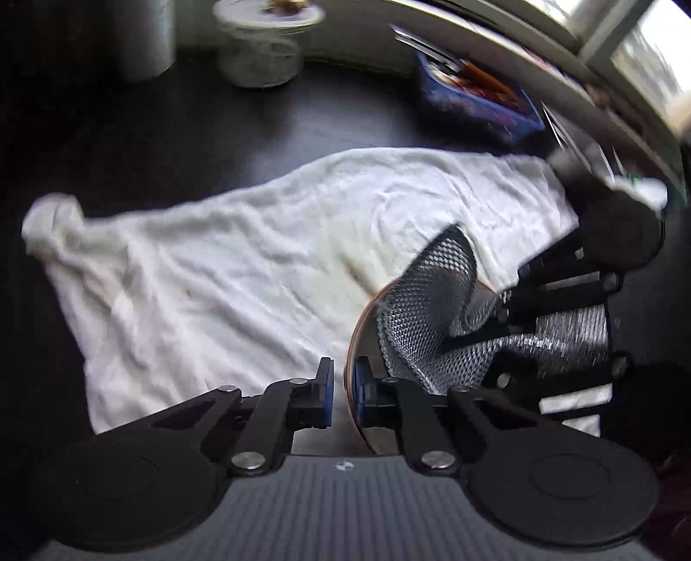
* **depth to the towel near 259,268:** 207 mm.
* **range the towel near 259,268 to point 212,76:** 238 mm.
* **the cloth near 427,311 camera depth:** 151 mm.
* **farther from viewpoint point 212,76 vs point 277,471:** Point 212,76.
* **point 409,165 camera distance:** 275 mm.
